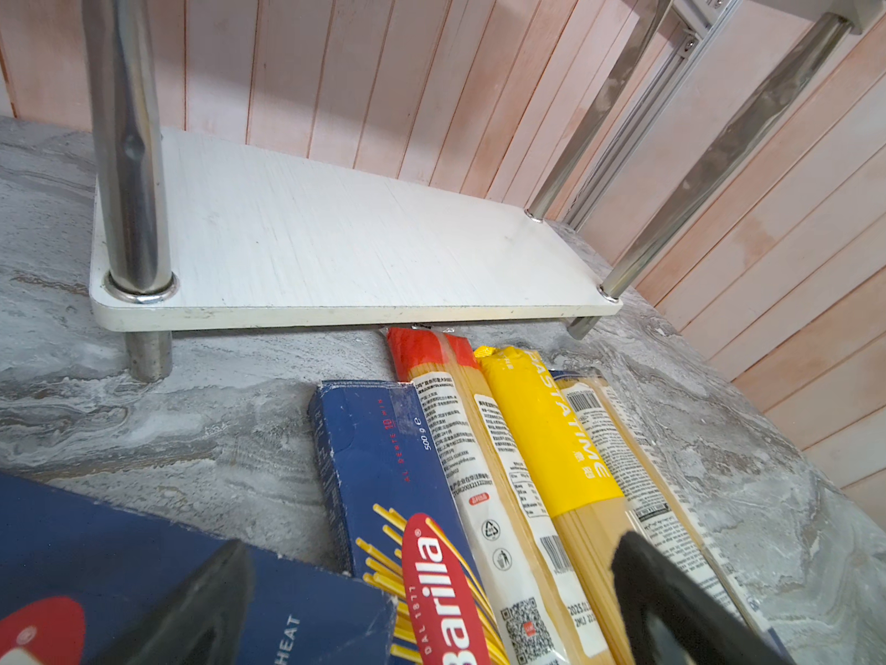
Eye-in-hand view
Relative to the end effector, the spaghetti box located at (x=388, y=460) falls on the left.
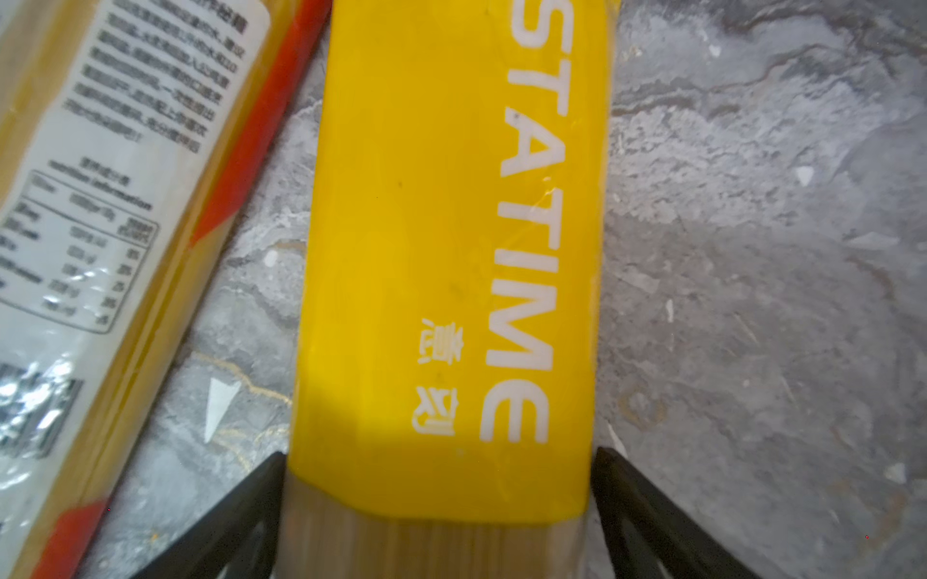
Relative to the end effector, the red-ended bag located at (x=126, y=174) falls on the left.
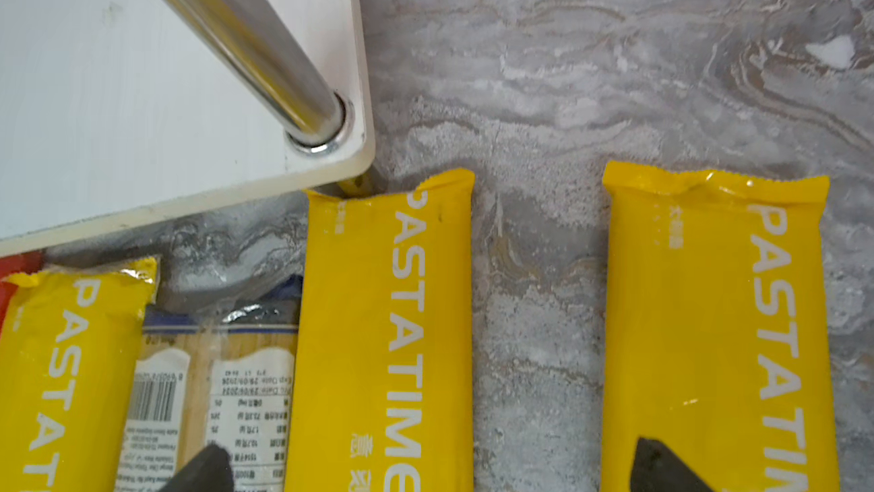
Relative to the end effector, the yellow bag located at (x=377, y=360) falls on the left.
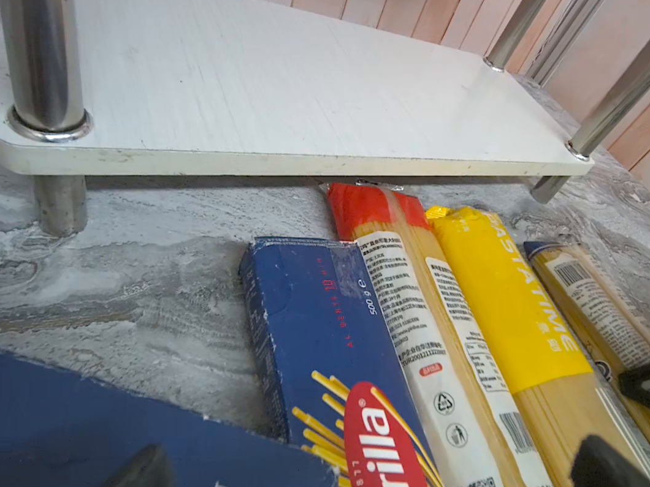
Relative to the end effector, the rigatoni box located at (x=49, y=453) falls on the left.
